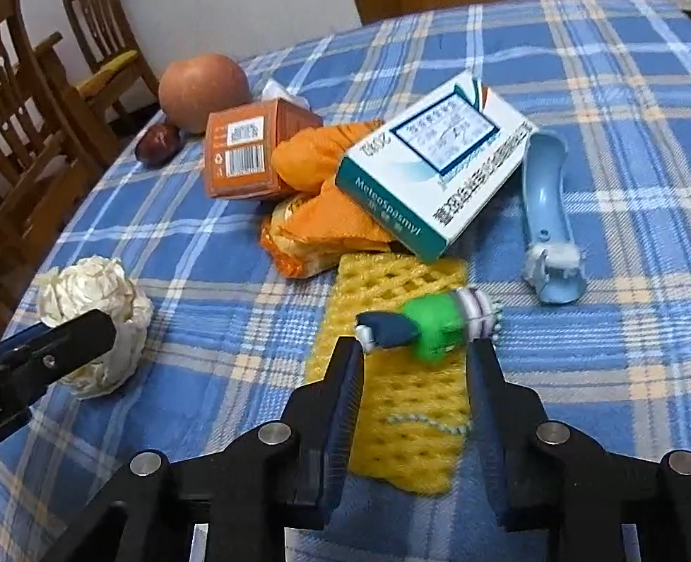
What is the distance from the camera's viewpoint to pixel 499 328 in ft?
0.452

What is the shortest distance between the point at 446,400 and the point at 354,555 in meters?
0.058

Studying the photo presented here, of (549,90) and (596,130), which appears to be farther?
(549,90)

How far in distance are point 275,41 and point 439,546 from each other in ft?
5.909

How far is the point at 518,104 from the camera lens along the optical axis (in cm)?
21.9

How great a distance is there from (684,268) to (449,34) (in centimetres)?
27.0

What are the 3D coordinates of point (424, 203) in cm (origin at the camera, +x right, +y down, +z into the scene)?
(2.7, -2.6, 14.5)

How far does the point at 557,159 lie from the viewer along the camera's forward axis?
0.159m

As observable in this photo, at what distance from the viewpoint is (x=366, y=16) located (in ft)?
4.573

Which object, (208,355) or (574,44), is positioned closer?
(208,355)

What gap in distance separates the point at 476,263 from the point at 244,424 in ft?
0.364

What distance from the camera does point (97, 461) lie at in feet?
0.572

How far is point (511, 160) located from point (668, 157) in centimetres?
8.3

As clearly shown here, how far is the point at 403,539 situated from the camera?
11.6 centimetres

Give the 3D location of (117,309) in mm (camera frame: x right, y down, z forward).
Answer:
(-101, 15, 173)

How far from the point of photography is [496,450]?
76 millimetres

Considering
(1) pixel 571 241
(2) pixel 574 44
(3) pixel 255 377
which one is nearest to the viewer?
(1) pixel 571 241

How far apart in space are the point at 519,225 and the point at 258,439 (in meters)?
0.136

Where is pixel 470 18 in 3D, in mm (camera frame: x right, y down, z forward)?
(101, -226, 316)

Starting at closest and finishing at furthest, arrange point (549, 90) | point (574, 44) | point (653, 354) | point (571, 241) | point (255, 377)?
point (653, 354) < point (571, 241) < point (255, 377) < point (549, 90) < point (574, 44)

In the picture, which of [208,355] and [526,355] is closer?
[526,355]

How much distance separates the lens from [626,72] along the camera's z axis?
0.203 meters

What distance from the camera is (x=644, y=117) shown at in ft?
0.579
